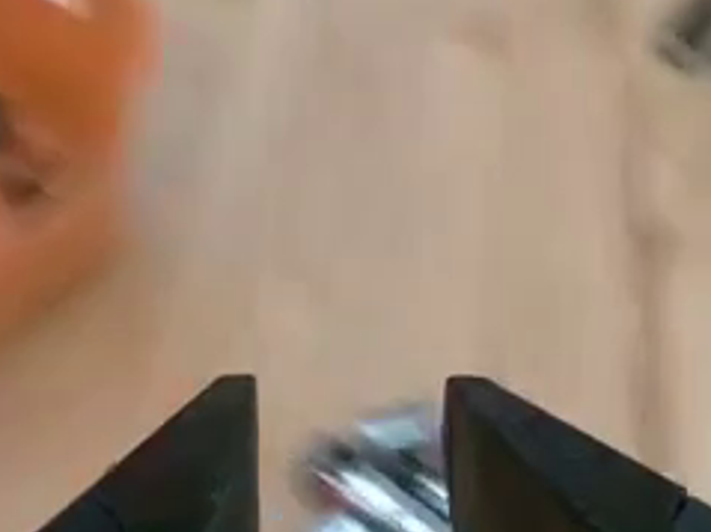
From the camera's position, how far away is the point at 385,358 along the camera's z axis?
0.287 metres

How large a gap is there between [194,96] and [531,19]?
0.138 m

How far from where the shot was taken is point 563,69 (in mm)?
368

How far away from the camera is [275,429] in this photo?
26.9 centimetres

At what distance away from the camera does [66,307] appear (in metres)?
0.280

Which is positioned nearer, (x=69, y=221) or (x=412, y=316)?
(x=69, y=221)

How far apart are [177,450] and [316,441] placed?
7.43 inches

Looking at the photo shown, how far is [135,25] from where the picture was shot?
24.0cm

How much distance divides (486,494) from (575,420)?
20.0 cm

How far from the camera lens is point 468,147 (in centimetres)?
33.9

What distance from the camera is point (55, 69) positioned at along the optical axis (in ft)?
0.965

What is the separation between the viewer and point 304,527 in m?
0.253

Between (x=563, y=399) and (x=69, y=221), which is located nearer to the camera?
(x=69, y=221)

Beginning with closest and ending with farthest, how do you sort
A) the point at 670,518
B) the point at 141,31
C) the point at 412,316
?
1. the point at 670,518
2. the point at 141,31
3. the point at 412,316

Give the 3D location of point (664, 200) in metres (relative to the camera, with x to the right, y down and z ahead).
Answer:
(0.104, -0.022, 0.338)

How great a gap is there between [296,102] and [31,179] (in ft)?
0.315

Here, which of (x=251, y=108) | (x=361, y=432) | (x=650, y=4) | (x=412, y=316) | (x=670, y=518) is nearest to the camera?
(x=670, y=518)

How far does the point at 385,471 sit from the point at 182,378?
6.3 cm

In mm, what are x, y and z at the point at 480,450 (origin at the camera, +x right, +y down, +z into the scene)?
(12, 18, 94)

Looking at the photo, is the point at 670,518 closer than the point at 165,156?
Yes

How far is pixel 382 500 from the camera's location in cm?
25.2

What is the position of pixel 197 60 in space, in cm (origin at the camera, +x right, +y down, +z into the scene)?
(-5.7, -7.4, 34.4)

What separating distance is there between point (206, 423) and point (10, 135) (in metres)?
0.247
